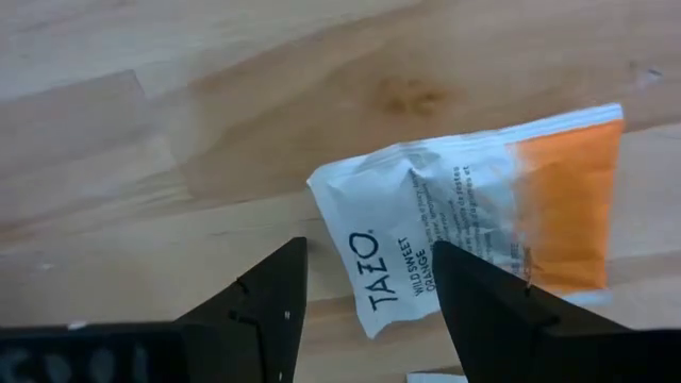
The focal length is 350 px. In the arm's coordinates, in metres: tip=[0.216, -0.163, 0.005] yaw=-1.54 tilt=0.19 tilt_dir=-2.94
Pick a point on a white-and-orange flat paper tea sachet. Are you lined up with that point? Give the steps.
White-and-orange flat paper tea sachet: at (479, 236)
Going straight down, the gripper lands at: (375, 255)
Gap right in the image ≈ 0.030 m
Gap up in the image ≈ 0.010 m
Image right, in the arm's axes = (cos(yaw), sin(yaw)) = (cos(-1.54), sin(-1.54)) = (0.031, -1.000)
Image up, in the arm's axes = (-sin(yaw), cos(yaw)) = (1.000, 0.031)
Move = gap right · image right + gap up · image up = 0.030 · (0.031, -1.000) + 0.010 · (1.000, 0.031) = (0.011, -0.030) m
Goal = tip + move = (0.216, -0.163) + (0.011, -0.030) = (0.227, -0.193) m
Distance to move = √(0.011² + (-0.030)²) = 0.032 m
Lined up (within 0.02 m)? 0.032 ≥ 0.02, so no
